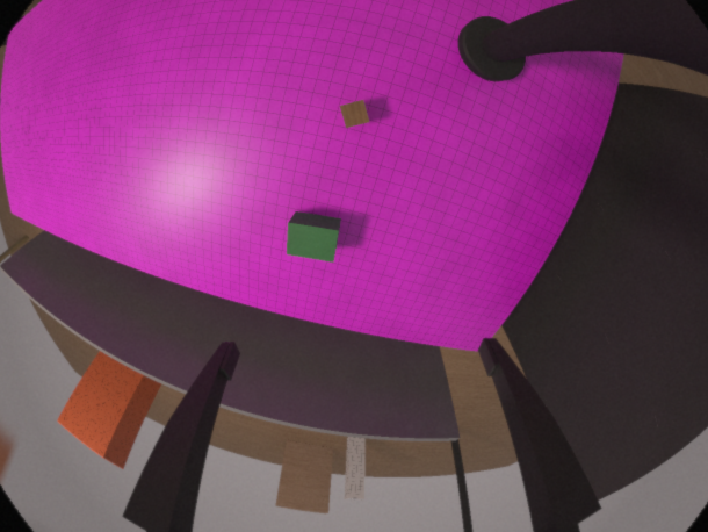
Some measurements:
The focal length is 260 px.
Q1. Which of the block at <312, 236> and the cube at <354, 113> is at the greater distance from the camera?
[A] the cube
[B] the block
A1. [B] the block

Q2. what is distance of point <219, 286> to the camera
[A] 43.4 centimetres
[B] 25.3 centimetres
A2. [A] 43.4 centimetres

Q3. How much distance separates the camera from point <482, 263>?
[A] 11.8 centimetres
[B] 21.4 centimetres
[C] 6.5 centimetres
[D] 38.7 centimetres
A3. [D] 38.7 centimetres

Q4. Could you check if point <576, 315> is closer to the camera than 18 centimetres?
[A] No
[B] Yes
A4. [A] No

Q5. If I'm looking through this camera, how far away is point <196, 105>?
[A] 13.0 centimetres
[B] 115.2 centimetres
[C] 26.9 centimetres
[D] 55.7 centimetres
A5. [C] 26.9 centimetres

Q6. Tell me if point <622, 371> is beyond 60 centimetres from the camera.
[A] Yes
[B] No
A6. [B] No

